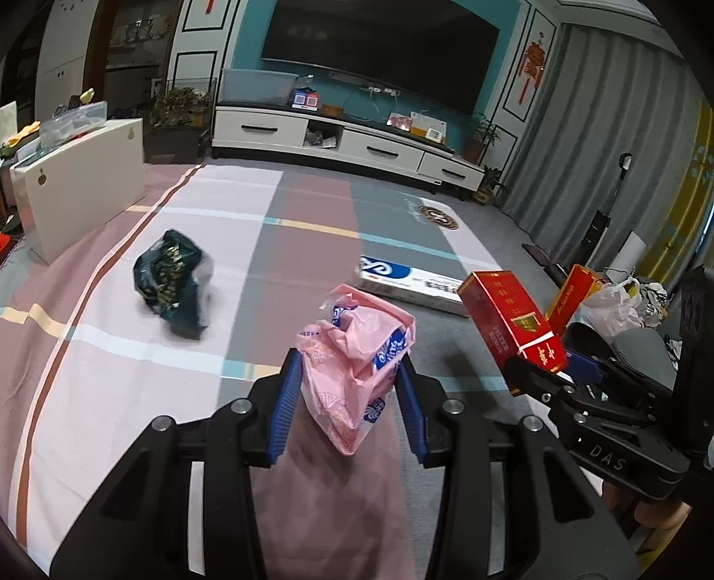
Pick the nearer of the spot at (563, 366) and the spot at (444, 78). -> The spot at (563, 366)
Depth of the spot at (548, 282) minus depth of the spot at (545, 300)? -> 0.21 m
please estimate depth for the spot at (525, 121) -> 2.13 m
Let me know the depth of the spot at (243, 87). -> 1.46 m
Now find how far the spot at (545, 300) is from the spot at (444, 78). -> 1.94 m
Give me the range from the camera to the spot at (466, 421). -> 0.07 m
